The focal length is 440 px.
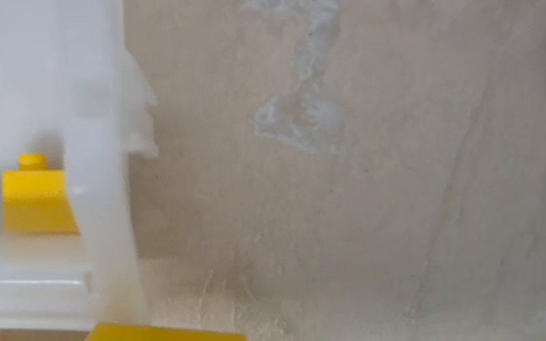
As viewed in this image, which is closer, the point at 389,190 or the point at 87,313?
the point at 87,313

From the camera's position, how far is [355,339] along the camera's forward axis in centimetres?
16.2

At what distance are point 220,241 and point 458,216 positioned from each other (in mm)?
78

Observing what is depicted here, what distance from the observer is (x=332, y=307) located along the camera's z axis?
16.1 centimetres

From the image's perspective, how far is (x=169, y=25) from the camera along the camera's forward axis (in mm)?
154

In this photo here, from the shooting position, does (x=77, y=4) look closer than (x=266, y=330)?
Yes

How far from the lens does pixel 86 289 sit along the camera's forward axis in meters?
0.109

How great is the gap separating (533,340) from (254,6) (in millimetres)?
137

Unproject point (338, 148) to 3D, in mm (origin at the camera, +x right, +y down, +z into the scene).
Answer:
(20, -7, 162)

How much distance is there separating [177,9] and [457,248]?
0.394 ft

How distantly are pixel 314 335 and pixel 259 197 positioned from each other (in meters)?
0.048

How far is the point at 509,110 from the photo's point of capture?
0.170m

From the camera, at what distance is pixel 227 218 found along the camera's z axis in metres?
0.156

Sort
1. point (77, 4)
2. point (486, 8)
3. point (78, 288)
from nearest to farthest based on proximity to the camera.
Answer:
point (77, 4) → point (78, 288) → point (486, 8)

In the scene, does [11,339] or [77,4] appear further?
[11,339]

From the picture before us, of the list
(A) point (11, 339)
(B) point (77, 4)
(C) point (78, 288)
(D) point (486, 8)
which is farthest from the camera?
(D) point (486, 8)

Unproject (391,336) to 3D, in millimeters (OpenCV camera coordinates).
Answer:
(37, 53, 164)

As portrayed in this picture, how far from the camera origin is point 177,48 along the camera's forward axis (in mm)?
154

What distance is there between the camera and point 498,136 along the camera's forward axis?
0.169 m

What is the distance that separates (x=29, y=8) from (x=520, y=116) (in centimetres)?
16.8

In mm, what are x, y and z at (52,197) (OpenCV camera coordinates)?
(-71, 8, 130)

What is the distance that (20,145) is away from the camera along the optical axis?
0.142m

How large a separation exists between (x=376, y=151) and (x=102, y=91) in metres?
0.107
